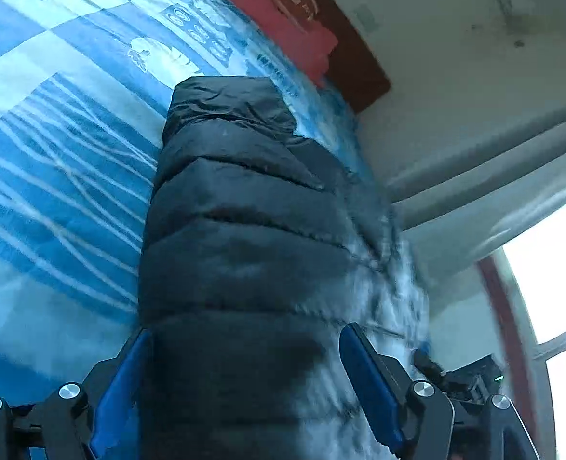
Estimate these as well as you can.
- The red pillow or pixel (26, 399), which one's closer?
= pixel (26, 399)
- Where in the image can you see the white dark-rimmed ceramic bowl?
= White dark-rimmed ceramic bowl not found.
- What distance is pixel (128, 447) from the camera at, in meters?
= 0.097
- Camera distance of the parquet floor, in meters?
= No parquet floor visible.
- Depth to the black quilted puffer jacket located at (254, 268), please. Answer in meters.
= 0.126
